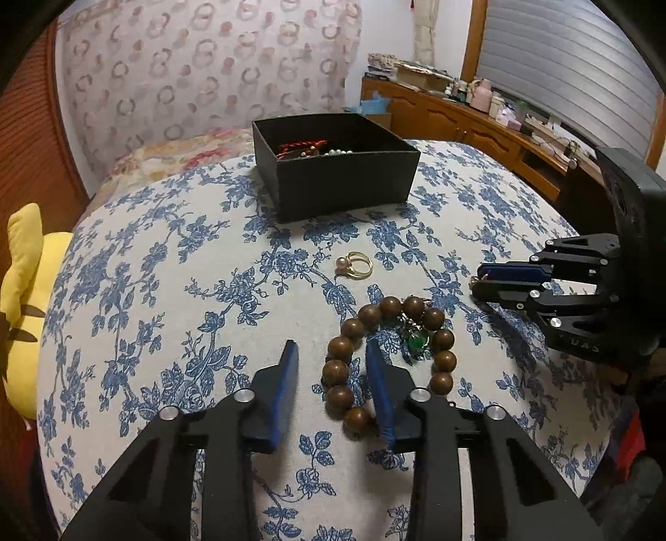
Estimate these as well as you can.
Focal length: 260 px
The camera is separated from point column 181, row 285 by 159 mm.
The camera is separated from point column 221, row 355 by 132 mm.
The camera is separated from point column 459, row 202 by 254 mm.
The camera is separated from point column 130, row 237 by 187 mm.
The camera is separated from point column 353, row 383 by 129 mm.
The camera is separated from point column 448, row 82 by 1256 mm.
